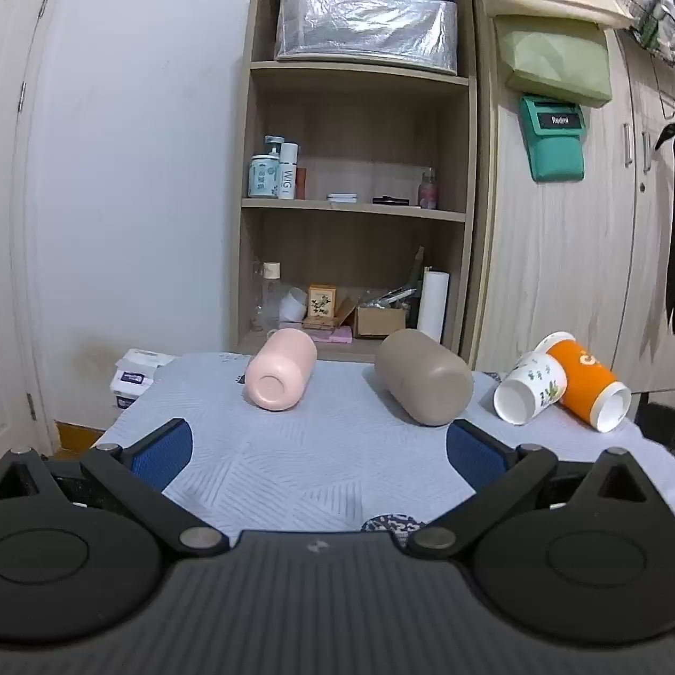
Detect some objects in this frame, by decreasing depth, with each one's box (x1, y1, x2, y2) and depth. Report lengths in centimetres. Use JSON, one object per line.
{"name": "white paper cup", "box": [279, 287, 308, 323], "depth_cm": 98.9}
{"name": "small cardboard box", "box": [110, 349, 175, 410], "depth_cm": 94.6}
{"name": "small cardboard box", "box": [354, 307, 406, 337], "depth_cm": 91.5}
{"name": "silver storage box", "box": [275, 0, 457, 74], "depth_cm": 62.5}
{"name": "teal bag", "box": [520, 95, 585, 182], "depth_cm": 58.4}
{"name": "green pouch", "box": [494, 15, 612, 107], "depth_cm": 49.4}
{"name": "pink cup", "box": [245, 328, 317, 411], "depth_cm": 37.2}
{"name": "white paper cup", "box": [493, 352, 567, 425], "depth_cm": 37.1}
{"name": "orange paper cup", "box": [535, 332, 631, 433], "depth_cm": 35.8}

